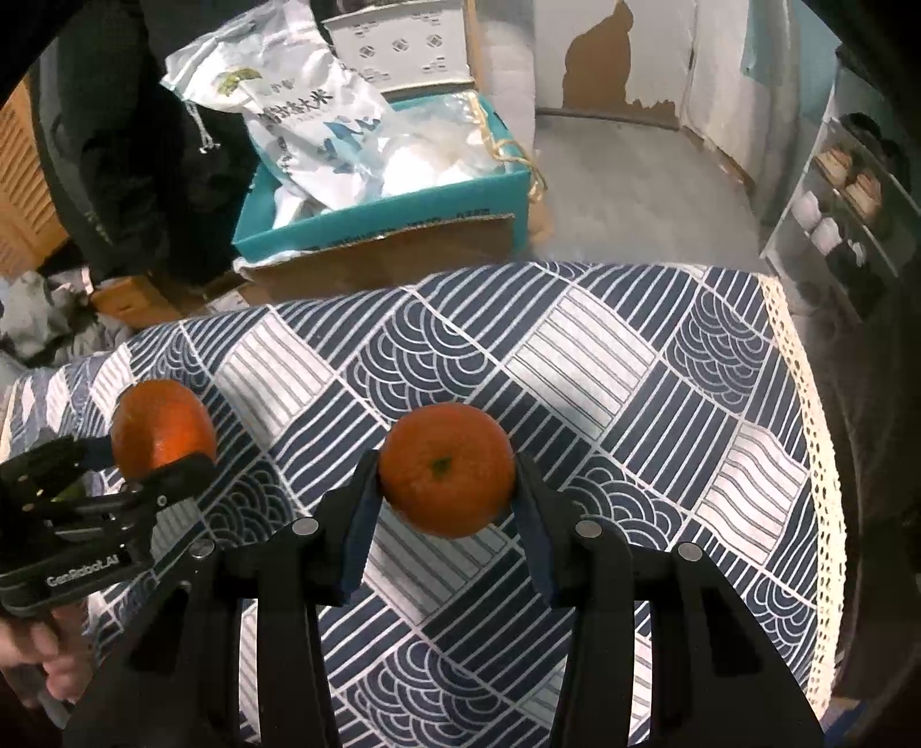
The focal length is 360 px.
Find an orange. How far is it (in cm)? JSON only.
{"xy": [446, 468], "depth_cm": 9.7}
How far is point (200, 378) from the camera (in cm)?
23.0
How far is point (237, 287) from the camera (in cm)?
58.6
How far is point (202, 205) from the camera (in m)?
0.455
